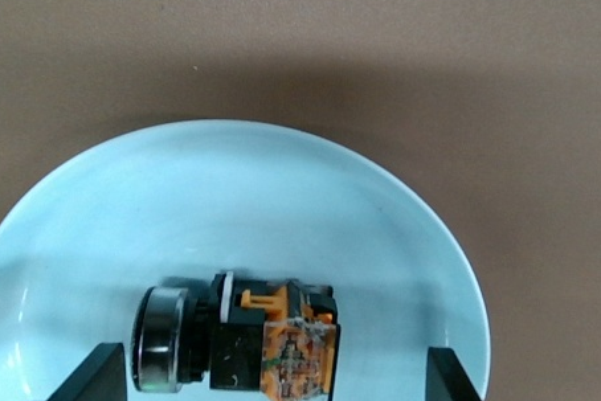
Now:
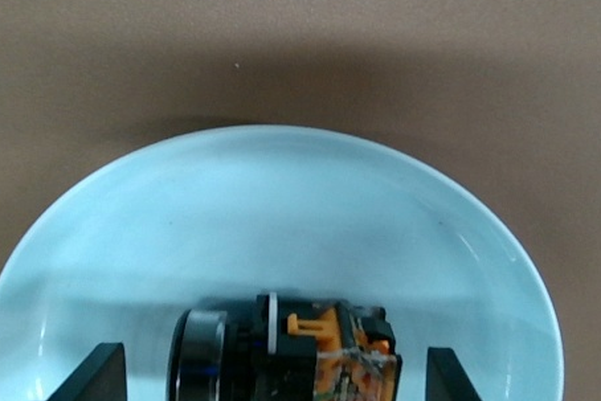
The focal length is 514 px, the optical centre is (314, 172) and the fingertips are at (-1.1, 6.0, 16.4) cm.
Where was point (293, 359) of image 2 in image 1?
[242, 327]
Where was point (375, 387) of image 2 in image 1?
[317, 353]
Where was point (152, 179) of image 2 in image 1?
[120, 169]
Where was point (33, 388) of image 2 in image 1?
[14, 359]
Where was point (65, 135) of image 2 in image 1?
[43, 130]
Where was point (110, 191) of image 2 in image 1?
[81, 180]
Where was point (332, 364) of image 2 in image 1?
[279, 332]
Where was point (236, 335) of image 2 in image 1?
[194, 308]
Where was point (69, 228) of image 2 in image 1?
[45, 214]
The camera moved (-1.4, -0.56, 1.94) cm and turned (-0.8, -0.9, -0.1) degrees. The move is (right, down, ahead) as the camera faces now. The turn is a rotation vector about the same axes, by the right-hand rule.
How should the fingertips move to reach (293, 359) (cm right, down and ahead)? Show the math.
Match in image 1: (242, 327)
Lens distortion: small
With the camera's turn undone = (242, 327) rotated by (0.8, 0.9, 0.1) degrees = (250, 319)
Disparity in x = 250 - 293 = -43 px
Pixels from centre = 250 - 314 = -64 px
Depth = (focal length * move right - pixels from centre * move ahead) / disparity = (514 * (-1.4) - (-64) * 1.94) / (-43) = (-719.6 - (-124.16)) / (-43) = -595.44 / (-43) = 13.8 cm
Right of the camera = (x - centre x) * depth / focal length = (293 - 314) * 13.8 / 514 = -0.6 cm
Down from the camera = (y - centre y) * depth / focal length = (359 - 172) * 13.8 / 514 = 5.0 cm
From the fingertips = (right, down, depth) - fingertips = (-0.6, 5.0, 13.8) - (-1.1, 6.0, 16.4) = (0.5, -1.0, -2.6) cm
Between the fingers? maybe
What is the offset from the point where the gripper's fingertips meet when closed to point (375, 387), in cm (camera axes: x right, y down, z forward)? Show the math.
Match in image 1: (317, 353)
Lens distortion: small
With the camera's turn undone = (317, 353) rotated by (0.8, 0.9, 0.1) degrees = (325, 345)
Disparity in x = 325 - 375 = -50 px
Pixels from centre = 325 - 314 = 11 px
Depth = (focal length * move right - pixels from centre * move ahead) / disparity = (514 * (-1.4) - 11 * 1.94) / (-50) = (-719.6 - 21.34) / (-50) = -740.94 / (-50) = 14.8 cm
Right of the camera = (x - centre x) * depth / focal length = (375 - 314) * 14.8 / 514 = 1.8 cm
Down from the camera = (y - centre y) * depth / focal length = (387 - 172) * 14.8 / 514 = 6.2 cm
From the fingertips = (right, down, depth) - fingertips = (1.8, 6.2, 14.8) - (-1.1, 6.0, 16.4) = (2.9, 0.2, -1.6) cm
Between the fingers? maybe
